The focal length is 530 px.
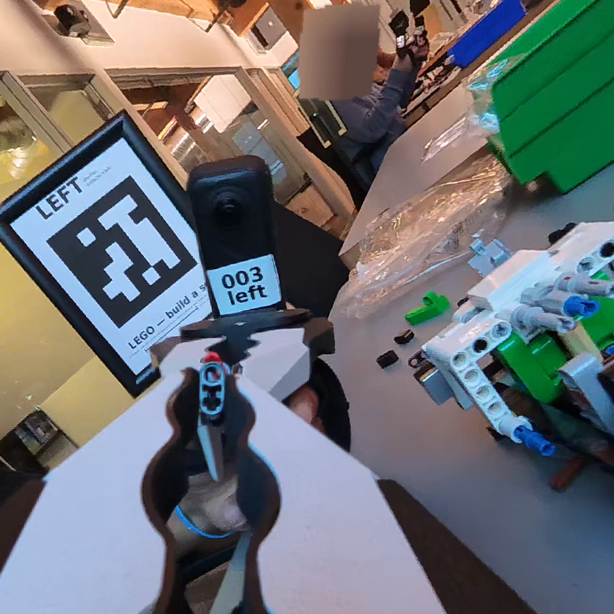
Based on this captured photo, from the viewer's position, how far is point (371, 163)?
3.053 meters

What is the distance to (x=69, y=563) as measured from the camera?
6.6 cm

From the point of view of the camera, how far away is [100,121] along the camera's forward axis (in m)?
3.995

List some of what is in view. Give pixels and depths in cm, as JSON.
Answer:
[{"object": "table", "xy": [492, 512], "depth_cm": 20.9}, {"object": "small grey-black connector", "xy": [212, 392], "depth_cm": 14.0}]

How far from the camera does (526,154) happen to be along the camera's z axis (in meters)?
0.466

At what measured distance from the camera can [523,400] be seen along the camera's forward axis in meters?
0.207

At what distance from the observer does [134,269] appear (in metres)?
0.748

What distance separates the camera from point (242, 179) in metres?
0.289

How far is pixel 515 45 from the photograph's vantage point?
628mm
